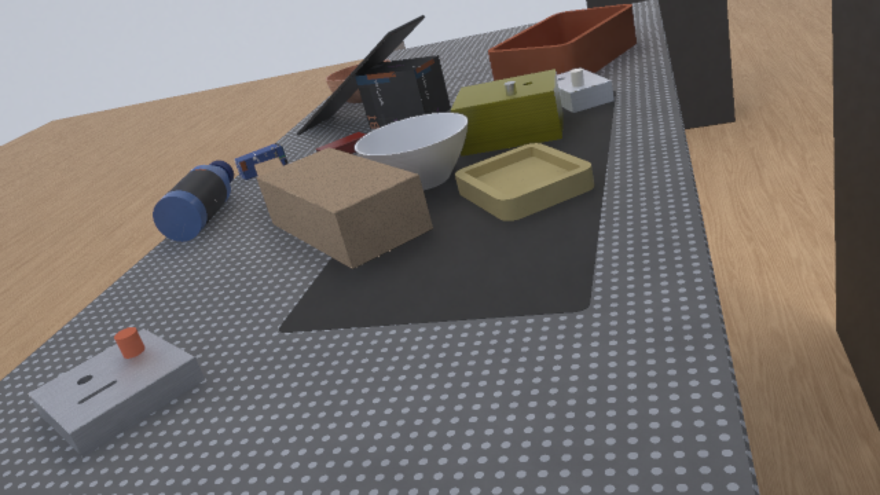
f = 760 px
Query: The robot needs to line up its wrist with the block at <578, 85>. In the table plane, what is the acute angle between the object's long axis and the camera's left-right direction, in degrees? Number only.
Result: 77
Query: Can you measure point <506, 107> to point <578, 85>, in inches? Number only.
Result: 4.6
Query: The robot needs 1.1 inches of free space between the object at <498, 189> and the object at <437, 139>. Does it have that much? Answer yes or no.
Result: No.
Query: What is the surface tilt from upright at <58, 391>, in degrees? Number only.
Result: 90
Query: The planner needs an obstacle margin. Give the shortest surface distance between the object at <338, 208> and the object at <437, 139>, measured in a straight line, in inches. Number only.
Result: 0.2
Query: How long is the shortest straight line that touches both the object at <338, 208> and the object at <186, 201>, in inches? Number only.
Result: 2.7
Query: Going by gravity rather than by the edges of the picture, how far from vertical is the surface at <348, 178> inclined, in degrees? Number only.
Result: 90
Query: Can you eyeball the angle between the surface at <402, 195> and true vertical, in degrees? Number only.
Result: 0
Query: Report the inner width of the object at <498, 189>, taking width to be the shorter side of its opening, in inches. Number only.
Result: 2.7
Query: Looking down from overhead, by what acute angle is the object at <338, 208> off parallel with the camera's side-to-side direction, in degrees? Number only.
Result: 55
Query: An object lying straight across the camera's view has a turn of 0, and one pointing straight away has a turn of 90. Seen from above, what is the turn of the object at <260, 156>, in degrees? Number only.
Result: 32
